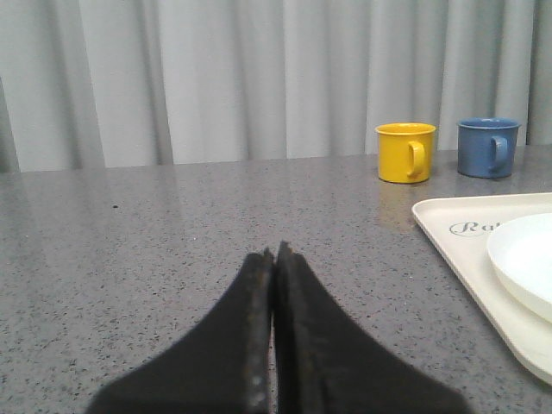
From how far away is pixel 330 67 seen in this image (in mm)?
692

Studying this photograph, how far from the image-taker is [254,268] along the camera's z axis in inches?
4.26

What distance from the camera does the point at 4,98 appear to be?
27.65 inches

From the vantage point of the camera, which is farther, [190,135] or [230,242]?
[190,135]

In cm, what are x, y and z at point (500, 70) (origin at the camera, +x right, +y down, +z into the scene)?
(35.9, -18.9, 68.5)

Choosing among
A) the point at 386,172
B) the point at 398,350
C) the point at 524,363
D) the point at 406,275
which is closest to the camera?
the point at 524,363

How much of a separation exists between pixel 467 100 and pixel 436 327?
0.52 meters

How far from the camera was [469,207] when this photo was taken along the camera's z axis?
447mm

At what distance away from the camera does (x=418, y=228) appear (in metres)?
0.42

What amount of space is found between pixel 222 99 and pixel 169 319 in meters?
0.47

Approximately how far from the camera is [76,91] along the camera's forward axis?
0.71m

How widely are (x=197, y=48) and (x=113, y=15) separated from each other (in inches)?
5.37

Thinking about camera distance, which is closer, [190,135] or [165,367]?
[165,367]

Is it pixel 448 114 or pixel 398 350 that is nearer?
pixel 398 350

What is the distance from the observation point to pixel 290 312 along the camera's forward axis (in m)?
0.09

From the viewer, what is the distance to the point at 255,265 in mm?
110

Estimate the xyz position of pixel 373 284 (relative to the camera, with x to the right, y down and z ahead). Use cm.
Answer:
(7.4, 7.3, 32.2)

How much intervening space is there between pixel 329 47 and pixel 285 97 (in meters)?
0.10

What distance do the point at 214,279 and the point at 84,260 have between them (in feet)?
0.45

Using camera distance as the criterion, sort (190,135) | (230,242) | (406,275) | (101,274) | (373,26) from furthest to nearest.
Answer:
1. (190,135)
2. (373,26)
3. (230,242)
4. (101,274)
5. (406,275)

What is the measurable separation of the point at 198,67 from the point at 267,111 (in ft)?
0.43

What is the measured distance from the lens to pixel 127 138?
721 millimetres

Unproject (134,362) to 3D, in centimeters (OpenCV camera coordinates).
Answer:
(-8.6, 10.5, 25.6)
